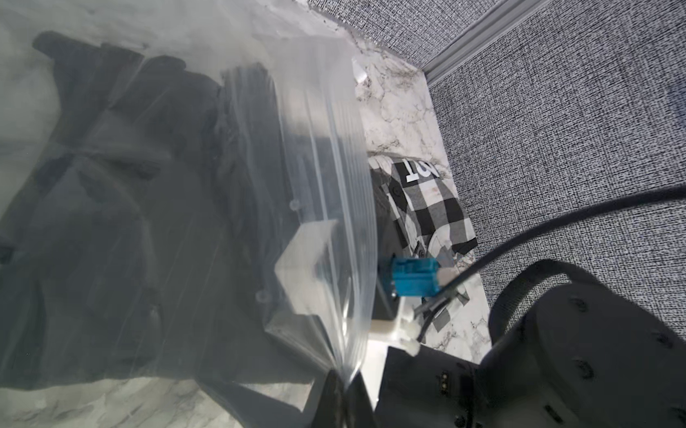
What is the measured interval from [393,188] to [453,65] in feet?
1.317

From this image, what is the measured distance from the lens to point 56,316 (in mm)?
149

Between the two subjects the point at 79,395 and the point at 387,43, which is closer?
the point at 79,395

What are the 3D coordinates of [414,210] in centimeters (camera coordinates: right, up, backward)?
(10.7, 0.4, -41.0)

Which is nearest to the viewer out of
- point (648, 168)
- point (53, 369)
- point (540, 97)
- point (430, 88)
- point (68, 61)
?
point (53, 369)

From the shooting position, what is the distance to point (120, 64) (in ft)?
0.667

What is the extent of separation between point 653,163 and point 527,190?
0.167 meters

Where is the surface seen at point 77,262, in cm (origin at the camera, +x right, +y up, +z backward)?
(-15.8, -2.7, -15.9)

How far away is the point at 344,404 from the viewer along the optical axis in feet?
0.242

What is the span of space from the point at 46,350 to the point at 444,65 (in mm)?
726

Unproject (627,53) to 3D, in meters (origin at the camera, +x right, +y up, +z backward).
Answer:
(0.447, 0.237, -0.449)

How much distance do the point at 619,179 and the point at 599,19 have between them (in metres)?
0.249

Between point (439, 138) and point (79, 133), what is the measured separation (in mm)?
558

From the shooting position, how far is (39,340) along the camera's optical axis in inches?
5.64

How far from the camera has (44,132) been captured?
0.536 ft

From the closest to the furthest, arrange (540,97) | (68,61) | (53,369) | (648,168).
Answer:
(53,369) → (68,61) → (648,168) → (540,97)

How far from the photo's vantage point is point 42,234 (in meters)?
0.153

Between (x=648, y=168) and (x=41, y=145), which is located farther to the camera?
(x=648, y=168)

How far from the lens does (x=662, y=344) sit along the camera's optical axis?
93 mm

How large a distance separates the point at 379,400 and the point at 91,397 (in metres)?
0.168

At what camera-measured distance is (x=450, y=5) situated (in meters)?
0.512

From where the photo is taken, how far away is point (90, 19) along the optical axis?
203mm

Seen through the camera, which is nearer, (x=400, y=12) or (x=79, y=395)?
(x=79, y=395)
